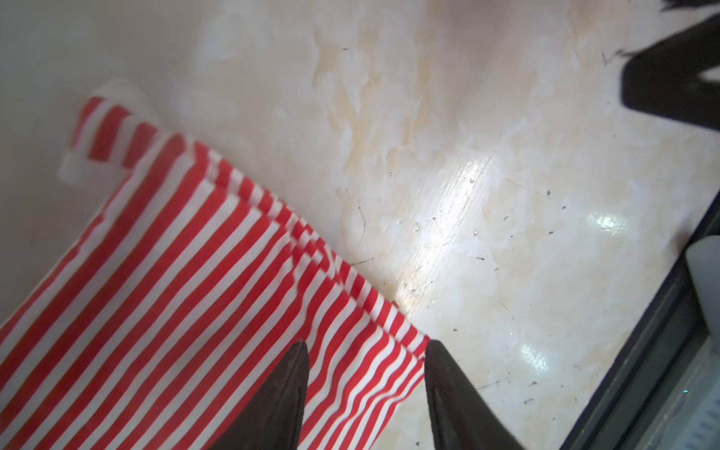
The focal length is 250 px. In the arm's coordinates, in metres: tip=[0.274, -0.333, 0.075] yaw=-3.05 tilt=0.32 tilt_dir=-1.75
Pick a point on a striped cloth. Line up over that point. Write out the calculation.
Striped cloth: at (196, 278)
Where the gripper would land: (351, 294)
Error right in the picture ≈ -0.084 m
Error up in the picture ≈ 0.014 m
Picture right, in the arm's axes = (cos(yaw), sin(yaw)) = (cos(-3.05), sin(-3.05)) = (-0.996, -0.091)
Picture up, in the arm's axes = (-sin(yaw), cos(yaw)) = (0.091, -0.996)
Move = error right · picture right + error up · picture up = -0.084 · (-0.996, -0.091) + 0.014 · (0.091, -0.996) = (0.085, -0.006) m
Goal = tip + move = (0.274, -0.333) + (0.085, -0.006) = (0.359, -0.339) m
Distance to move = √(0.085² + (-0.006)²) = 0.085 m
Lined up already (within 0.02 m)? 0.085 ≥ 0.02, so no
